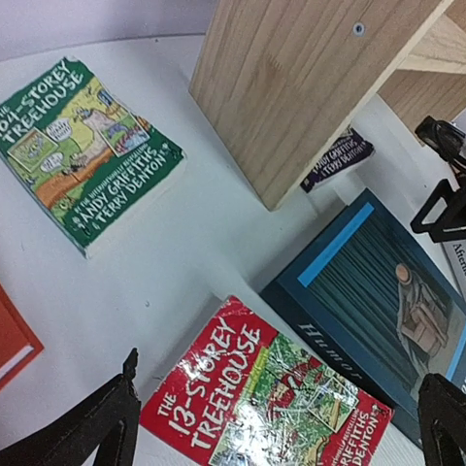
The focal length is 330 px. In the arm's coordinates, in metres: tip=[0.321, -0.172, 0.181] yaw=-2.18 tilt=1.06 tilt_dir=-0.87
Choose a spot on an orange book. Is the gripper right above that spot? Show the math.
Orange book: pixel (9, 344)
Where the gripper would land: (189, 401)
Error right in the picture ≈ -0.136 m
Error up in the picture ≈ 0.013 m
Picture right, in the arm's axes = (cos(yaw), sin(yaw)) = (cos(-2.18), sin(-2.18)) = (-0.572, -0.820)
Picture up, in the arm's axes = (-sin(yaw), cos(yaw)) = (0.820, -0.572)
Move = error right × picture right + error up × picture up = -0.136 × (-0.572, -0.820) + 0.013 × (0.820, -0.572) = (0.088, 0.104) m
Goal = tip + move = (0.321, -0.172) + (0.088, 0.104) = (0.409, -0.068) m
Length of the move = √(0.088² + 0.104²) = 0.136 m
Lined up (within 0.02 m)? 0.136 ≥ 0.02, so no
